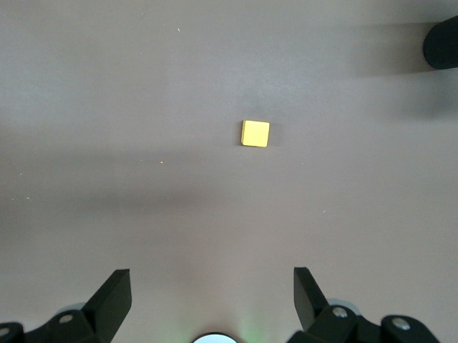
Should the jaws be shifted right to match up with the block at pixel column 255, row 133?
Yes.

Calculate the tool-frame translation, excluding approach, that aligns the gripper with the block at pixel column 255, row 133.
Go 6.4 cm to the right and 9.1 cm up.

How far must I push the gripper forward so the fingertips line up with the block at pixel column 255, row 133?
41.3 cm or so.

